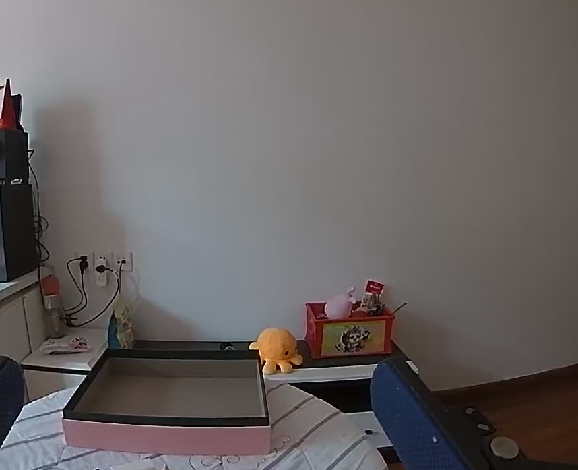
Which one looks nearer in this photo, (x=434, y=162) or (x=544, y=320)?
(x=434, y=162)

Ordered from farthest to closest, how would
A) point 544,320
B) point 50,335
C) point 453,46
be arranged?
point 544,320 → point 453,46 → point 50,335

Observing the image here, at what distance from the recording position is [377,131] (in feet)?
5.797

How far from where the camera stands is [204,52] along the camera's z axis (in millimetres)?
1638

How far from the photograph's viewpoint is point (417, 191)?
1.813m

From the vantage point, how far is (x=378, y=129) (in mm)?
1767

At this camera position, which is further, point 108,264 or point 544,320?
point 544,320

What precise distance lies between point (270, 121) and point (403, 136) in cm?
60.2

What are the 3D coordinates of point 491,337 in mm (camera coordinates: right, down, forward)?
(1083, 509, 1945)

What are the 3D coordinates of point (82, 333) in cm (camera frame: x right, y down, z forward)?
(-86.8, 42.7, 158.1)

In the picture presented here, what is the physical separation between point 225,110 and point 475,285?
1428 mm

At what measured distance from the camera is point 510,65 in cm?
183.9

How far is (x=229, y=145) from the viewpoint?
168.4 cm

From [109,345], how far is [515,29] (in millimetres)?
2544

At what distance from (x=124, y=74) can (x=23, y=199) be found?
27.14 inches

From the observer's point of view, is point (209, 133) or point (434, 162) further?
point (434, 162)

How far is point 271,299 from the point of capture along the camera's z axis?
5.779 ft

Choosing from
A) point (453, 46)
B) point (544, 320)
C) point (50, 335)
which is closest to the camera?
point (50, 335)

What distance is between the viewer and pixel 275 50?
1679 millimetres

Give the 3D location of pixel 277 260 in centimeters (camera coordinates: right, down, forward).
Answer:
(-4.9, 10.7, 175.0)

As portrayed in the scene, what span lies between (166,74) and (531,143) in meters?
1.836

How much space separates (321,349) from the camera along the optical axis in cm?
158.4

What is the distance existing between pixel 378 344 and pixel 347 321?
171 millimetres
